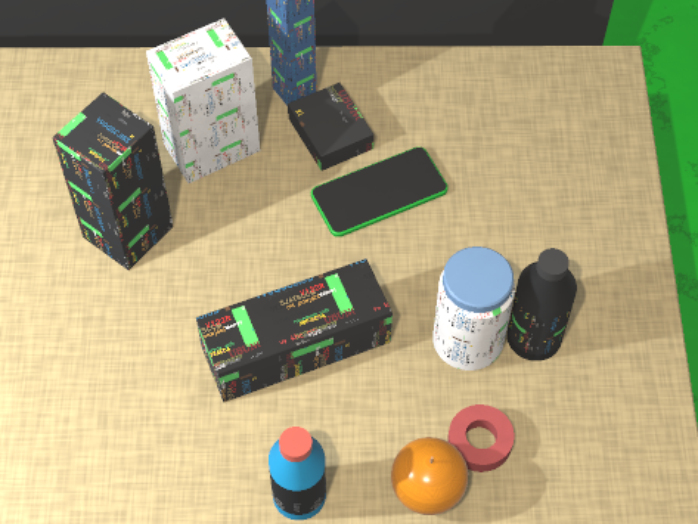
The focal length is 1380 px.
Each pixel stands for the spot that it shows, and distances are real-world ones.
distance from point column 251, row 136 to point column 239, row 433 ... 0.35 m
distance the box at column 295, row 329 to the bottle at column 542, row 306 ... 0.25 m
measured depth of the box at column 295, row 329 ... 1.39 m
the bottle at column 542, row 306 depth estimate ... 1.36 m
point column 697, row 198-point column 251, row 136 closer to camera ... Point column 251, row 136
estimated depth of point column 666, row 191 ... 2.48 m
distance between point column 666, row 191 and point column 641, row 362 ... 1.09 m
